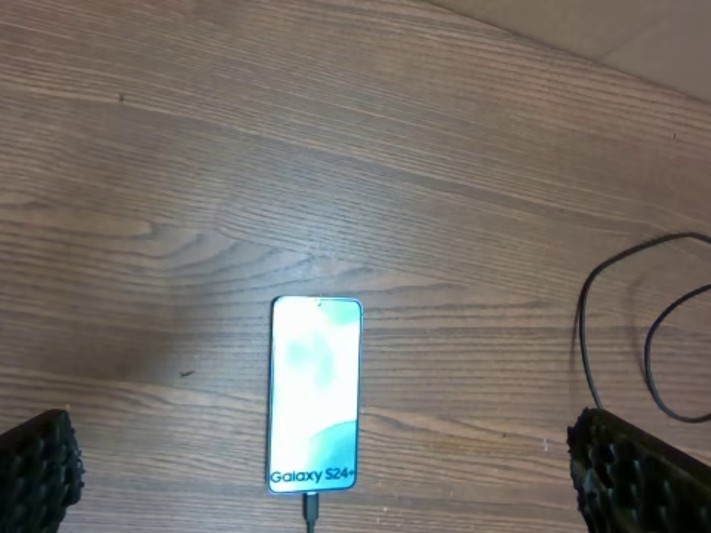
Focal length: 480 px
Measured from the camera, the farther of point (x=504, y=83) and point (x=202, y=166) is point (x=504, y=83).
From where the picture was taken, point (x=119, y=45) is about 35.4 centimeters away.
Between point (x=421, y=141) and point (x=179, y=496), the distance is 36.0 centimeters.
